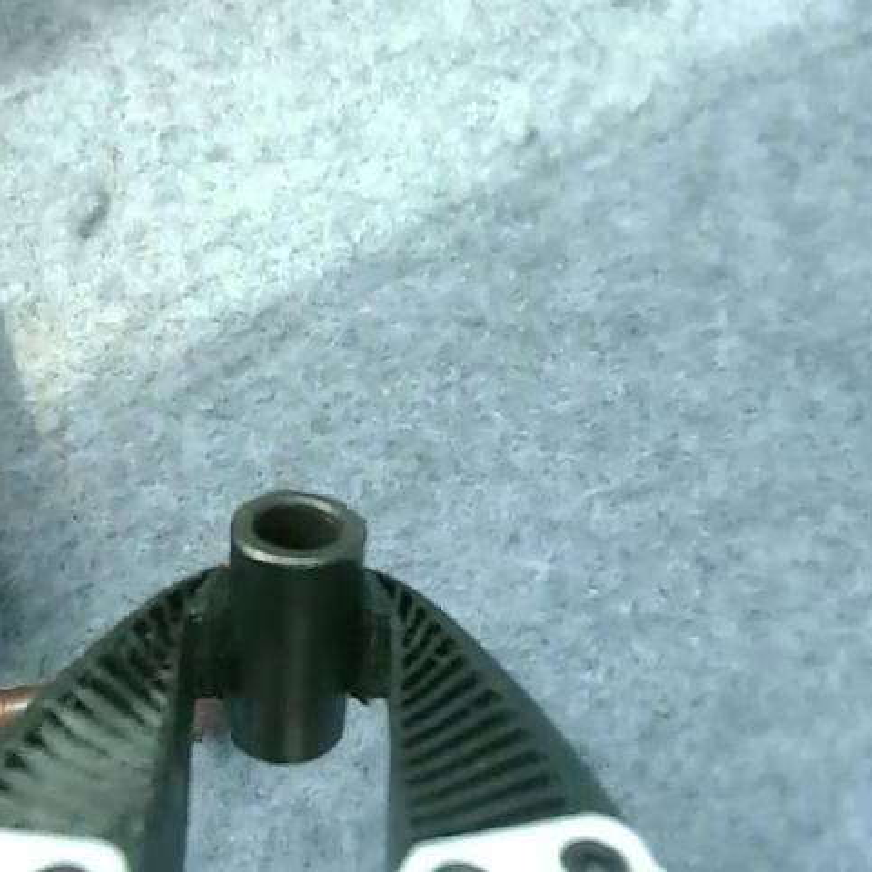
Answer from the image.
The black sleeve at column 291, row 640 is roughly 1.9 cm across.
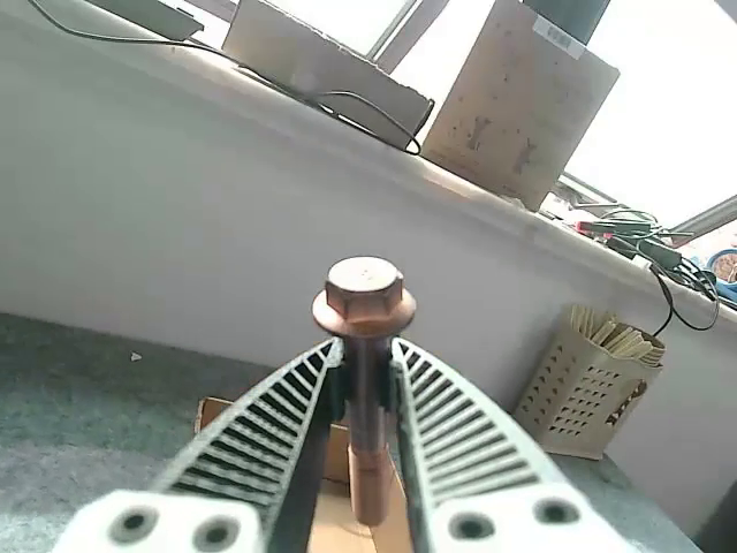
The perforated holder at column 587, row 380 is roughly 13.9 cm across.
